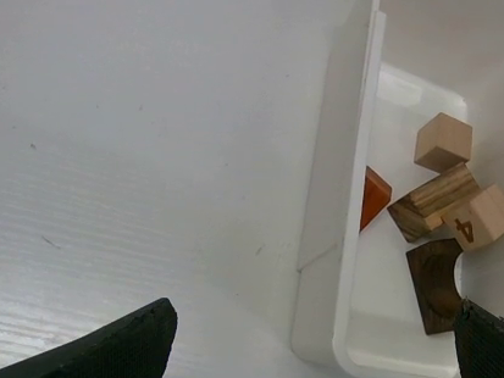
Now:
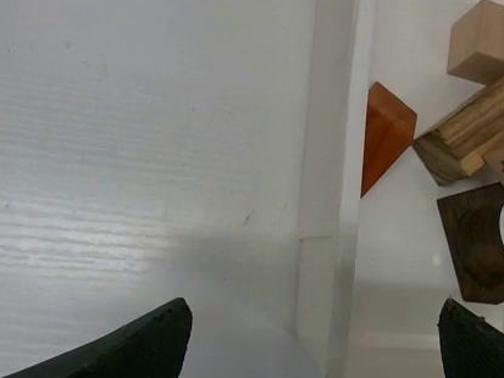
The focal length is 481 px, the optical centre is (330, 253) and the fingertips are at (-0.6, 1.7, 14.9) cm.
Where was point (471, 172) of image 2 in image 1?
[433, 227]
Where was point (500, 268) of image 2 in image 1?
[455, 303]
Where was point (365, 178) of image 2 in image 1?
[363, 213]
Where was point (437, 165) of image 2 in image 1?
[407, 223]
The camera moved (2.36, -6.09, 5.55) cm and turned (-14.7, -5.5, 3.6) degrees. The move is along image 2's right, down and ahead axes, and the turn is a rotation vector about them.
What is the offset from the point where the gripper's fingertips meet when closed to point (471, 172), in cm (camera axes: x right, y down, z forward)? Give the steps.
In image 1: (433, 227)
Lens distortion: small
Corrected for the turn = (433, 227) rotated by (14.7, 5.5, -3.6) degrees = (483, 87)
Shift in y = 87 − 172 = -85 px
Pixels from centre = 87 − 253 = -166 px
Depth = (focal length × move down − pixels from centre × move ahead) / shift = (481 × (-6.09) − (-166) × 5.55) / (-85) = (-2929.29 − (-921.3)) / (-85) = -2007.99 / (-85) = 23.6 cm
Right of the camera = (x − centre x) × depth / focal length = (471 − 330) × 23.6 / 481 = 6.9 cm
Down from the camera = (y − centre y) × depth / focal length = (172 − 253) × 23.6 / 481 = -4.0 cm
Offset = (right, down, depth) − fingertips = (6.9, -4.0, 23.6) − (-0.6, 1.7, 14.9) = (7.5, -5.7, 8.7) cm
Between the fingers? no
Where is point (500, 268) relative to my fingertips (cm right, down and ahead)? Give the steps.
In image 1: (455, 303)
Lens distortion: small
Corrected for the turn = (455, 303) rotated by (14.7, 5.5, -3.6) degrees = (506, 169)
Shift in y = 169 − 268 = -99 px
Pixels from centre = 169 − 253 = -84 px
Depth = (focal length × move down − pixels from centre × move ahead) / shift = (481 × (-6.09) − (-84) × 5.55) / (-99) = (-2929.29 − (-466.2)) / (-99) = -2463.09 / (-99) = 24.9 cm
Right of the camera = (x − centre x) × depth / focal length = (500 − 330) × 24.9 / 481 = 8.8 cm
Down from the camera = (y − centre y) × depth / focal length = (268 − 253) × 24.9 / 481 = 0.8 cm
Offset = (right, down, depth) − fingertips = (8.8, 0.8, 24.9) − (-0.6, 1.7, 14.9) = (9.4, -0.9, 10.0) cm
Between the fingers? no
